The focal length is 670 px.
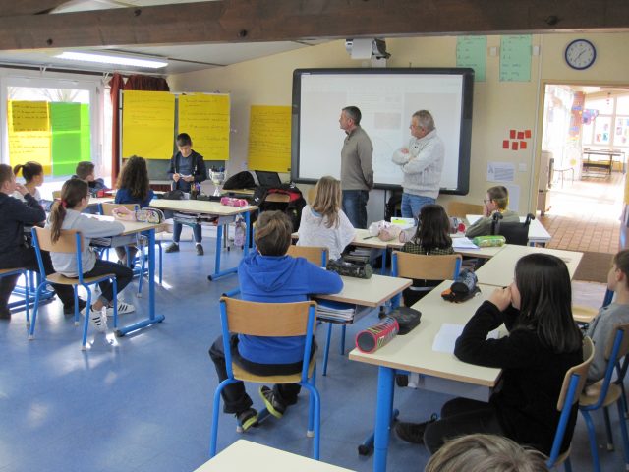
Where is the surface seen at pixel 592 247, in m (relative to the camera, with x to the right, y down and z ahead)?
(3.43, 0.14, 8.32)

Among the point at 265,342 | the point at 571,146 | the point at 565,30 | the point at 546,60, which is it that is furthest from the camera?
the point at 571,146

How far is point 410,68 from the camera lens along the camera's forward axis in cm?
734

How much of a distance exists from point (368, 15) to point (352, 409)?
240 centimetres

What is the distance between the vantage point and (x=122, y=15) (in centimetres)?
525

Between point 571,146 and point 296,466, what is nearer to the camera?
point 296,466

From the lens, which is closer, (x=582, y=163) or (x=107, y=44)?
(x=107, y=44)

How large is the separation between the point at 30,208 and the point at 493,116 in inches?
189

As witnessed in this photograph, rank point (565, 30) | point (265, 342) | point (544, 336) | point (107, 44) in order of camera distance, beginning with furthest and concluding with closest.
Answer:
1. point (107, 44)
2. point (565, 30)
3. point (265, 342)
4. point (544, 336)

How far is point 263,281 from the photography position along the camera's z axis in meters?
2.98

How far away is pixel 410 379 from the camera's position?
254 cm

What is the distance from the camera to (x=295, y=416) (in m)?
3.50

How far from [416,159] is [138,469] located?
3852 mm

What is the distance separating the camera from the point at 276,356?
9.82 ft

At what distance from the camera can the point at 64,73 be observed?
7719 mm

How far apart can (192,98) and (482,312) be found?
665 centimetres

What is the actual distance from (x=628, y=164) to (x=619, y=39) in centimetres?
151

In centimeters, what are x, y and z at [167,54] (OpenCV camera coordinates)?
(-166, -205, 761)

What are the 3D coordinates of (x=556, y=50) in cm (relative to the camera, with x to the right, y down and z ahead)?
(250, -191, 697)

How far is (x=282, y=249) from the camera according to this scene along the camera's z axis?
3059 millimetres

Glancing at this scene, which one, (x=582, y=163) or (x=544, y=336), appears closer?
(x=544, y=336)

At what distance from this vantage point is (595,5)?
11.7ft

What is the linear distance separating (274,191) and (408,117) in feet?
5.59
